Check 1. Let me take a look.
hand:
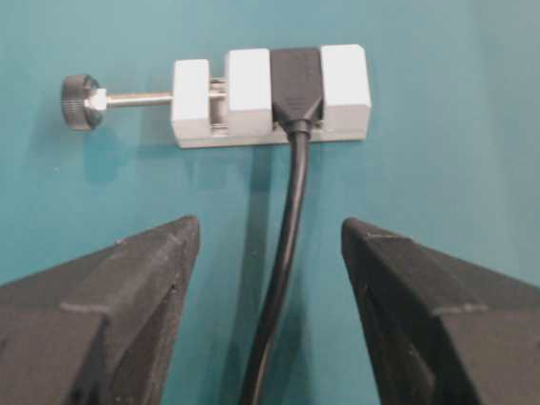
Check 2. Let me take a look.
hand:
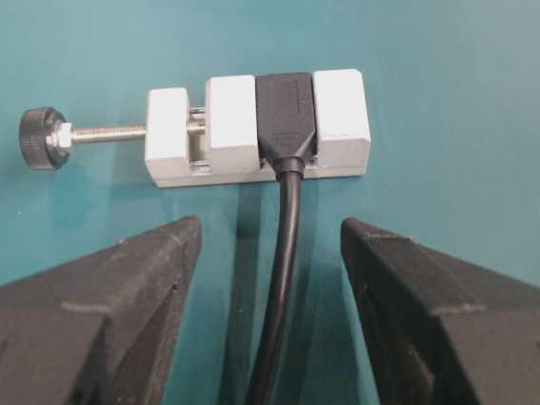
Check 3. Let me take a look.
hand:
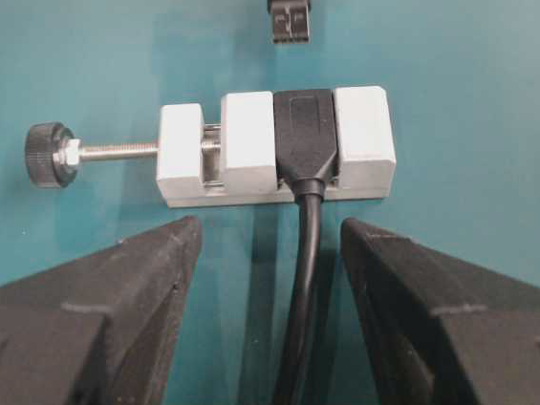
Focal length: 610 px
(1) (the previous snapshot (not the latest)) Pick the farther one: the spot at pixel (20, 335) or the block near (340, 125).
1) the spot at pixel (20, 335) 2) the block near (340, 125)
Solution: 2)
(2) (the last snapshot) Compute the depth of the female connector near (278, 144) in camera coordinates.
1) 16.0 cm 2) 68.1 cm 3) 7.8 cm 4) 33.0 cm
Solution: 1)
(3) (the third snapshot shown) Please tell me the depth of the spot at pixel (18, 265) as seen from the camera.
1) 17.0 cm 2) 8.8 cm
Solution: 1)
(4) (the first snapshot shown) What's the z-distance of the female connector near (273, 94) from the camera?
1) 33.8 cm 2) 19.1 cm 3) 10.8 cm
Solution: 2)
